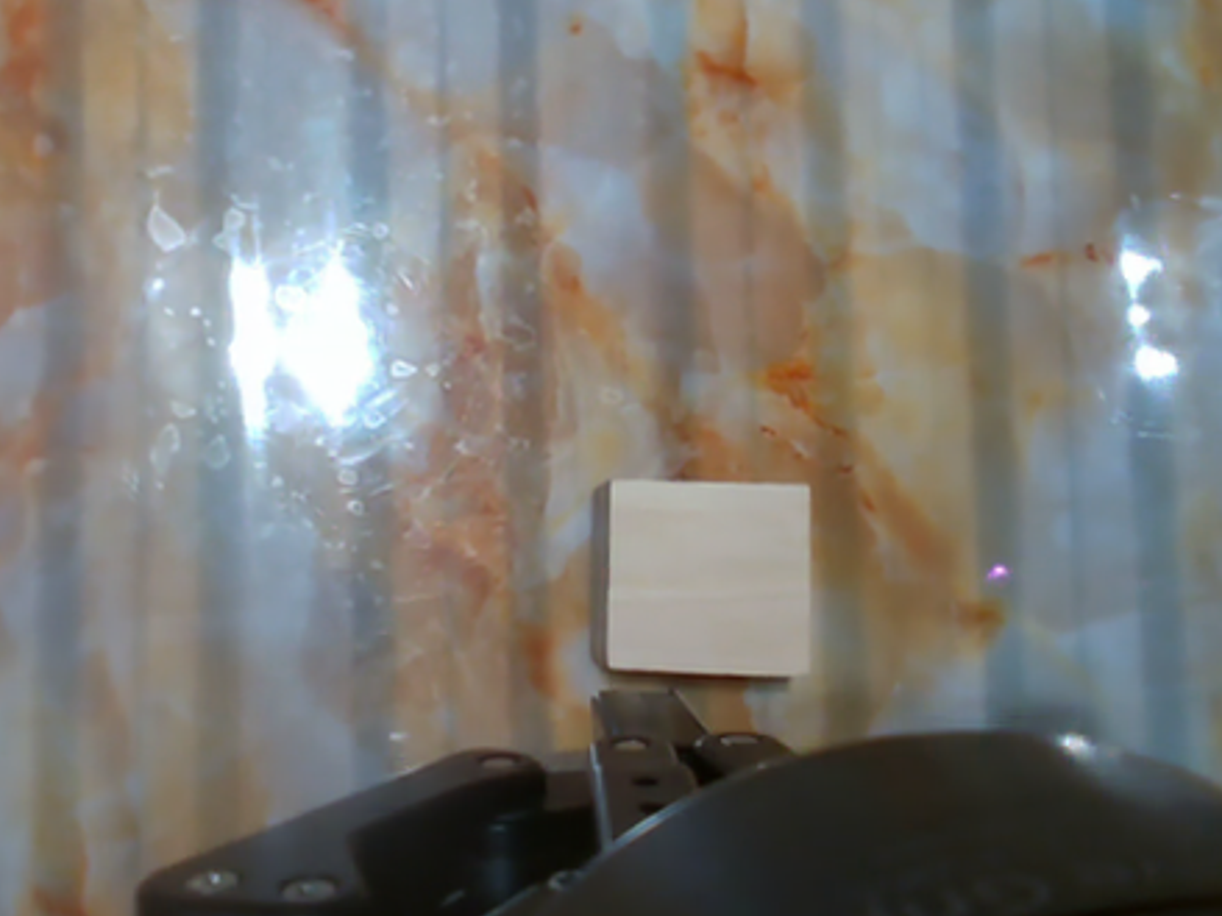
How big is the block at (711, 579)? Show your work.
True span ≈ 5.2 cm
Edge pixels: (602, 579), (808, 579)
Span in pixels = 808 - 602 = 206 px
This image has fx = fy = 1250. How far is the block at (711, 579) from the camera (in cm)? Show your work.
Distance = focal length × true span / span in pixels = 1250 × 5.2 / 206 = 31.6 cm
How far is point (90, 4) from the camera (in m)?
0.380
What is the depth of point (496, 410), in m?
0.370
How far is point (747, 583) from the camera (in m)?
0.318
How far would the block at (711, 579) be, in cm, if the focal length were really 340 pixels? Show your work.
Distance = focal length × true span / span in pixels = 340 × 5.2 / 206 = 8.6 cm
